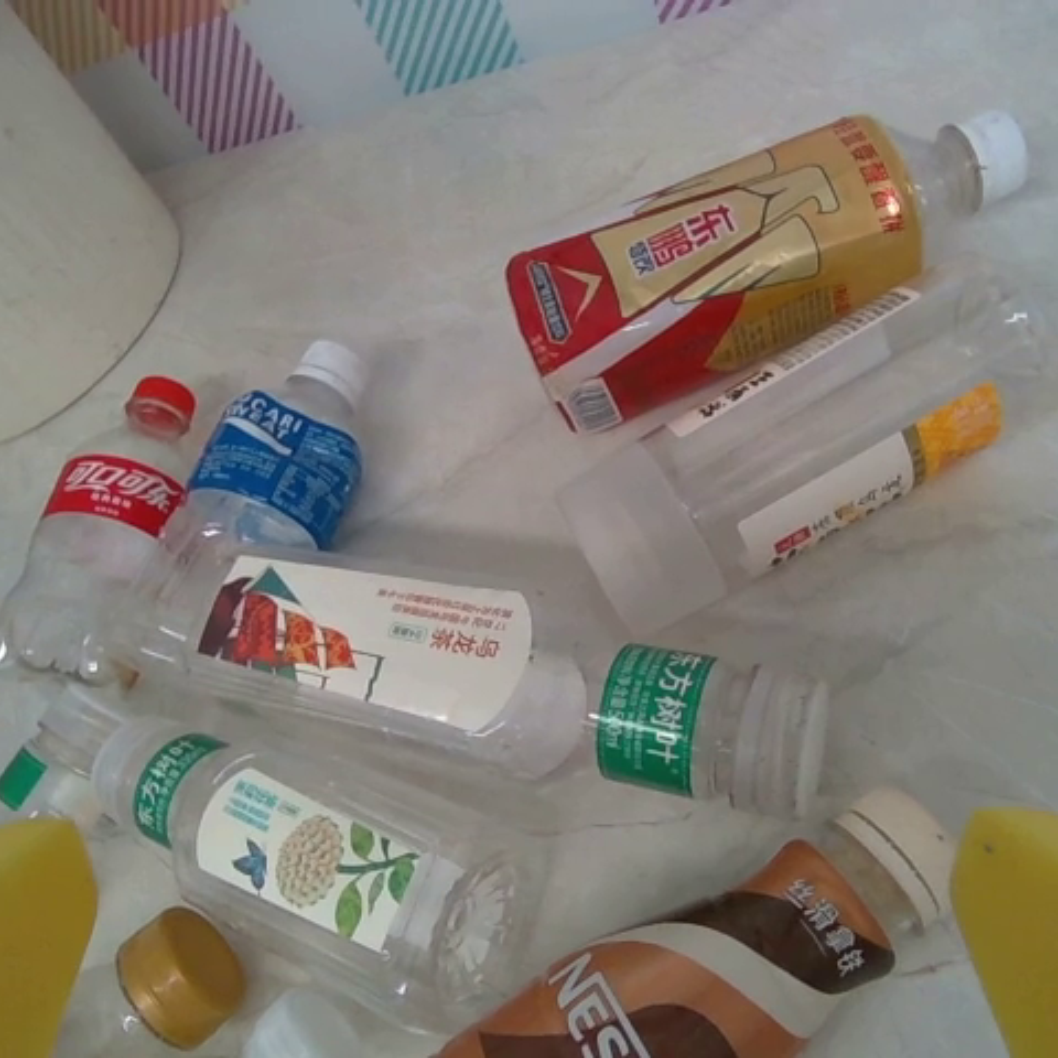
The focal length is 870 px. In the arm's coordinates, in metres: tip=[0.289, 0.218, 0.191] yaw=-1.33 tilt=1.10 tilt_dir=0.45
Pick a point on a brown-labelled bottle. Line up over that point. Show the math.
Brown-labelled bottle: at (715, 979)
Going straight down, the gripper lands at: (743, 997)
Gap right in the image ≈ -0.006 m
Gap up in the image ≈ 0.004 m
Image right, in the arm's axes = (cos(yaw), sin(yaw)) = (cos(-1.33), sin(-1.33)) = (0.238, -0.971)
Image up, in the arm's axes = (-sin(yaw), cos(yaw)) = (0.971, 0.238)
Move = gap right × image right + gap up × image up = -0.006 × (0.238, -0.971) + 0.004 × (0.971, 0.238) = (0.002, 0.007) m
New position = tip + move = (0.289, 0.218) + (0.002, 0.007) = (0.291, 0.225) m
Distance to move = √(0.002² + 0.007²) = 0.007 m
Lined up already (within 0.02 m)? 0.007 < 0.02, so yes
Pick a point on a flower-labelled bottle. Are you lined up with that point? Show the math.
Flower-labelled bottle: at (307, 862)
Going straight down, the gripper lands at: (743, 997)
Gap right in the image ≈ -0.112 m
Gap up in the image ≈ 0.037 m
Image right, in the arm's axes = (cos(yaw), sin(yaw)) = (cos(-1.33), sin(-1.33)) = (0.238, -0.971)
Image up, in the arm's axes = (-sin(yaw), cos(yaw)) = (0.971, 0.238)
Move = gap right × image right + gap up × image up = -0.112 × (0.238, -0.971) + 0.037 × (0.971, 0.238) = (0.009, 0.118) m
New position = tip + move = (0.289, 0.218) + (0.009, 0.118) = (0.298, 0.336) m
Distance to move = √(0.009² + 0.118²) = 0.118 m
Lined up (within 0.02 m)? 0.118 ≥ 0.02, so no
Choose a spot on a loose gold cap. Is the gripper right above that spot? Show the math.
Loose gold cap: at (175, 975)
Going straight down, the gripper lands at: (743, 997)
Gap right in the image ≈ -0.170 m
Gap up in the image ≈ 0.014 m
Image right, in the arm's axes = (cos(yaw), sin(yaw)) = (cos(-1.33), sin(-1.33)) = (0.238, -0.971)
Image up, in the arm's axes = (-sin(yaw), cos(yaw)) = (0.971, 0.238)
Move = gap right × image right + gap up × image up = -0.170 × (0.238, -0.971) + 0.014 × (0.971, 0.238) = (-0.027, 0.168) m
New position = tip + move = (0.289, 0.218) + (-0.027, 0.168) = (0.262, 0.386) m
Distance to move = √((-0.027)² + 0.168²) = 0.170 m
Lined up (within 0.02 m)? 0.170 ≥ 0.02, so no
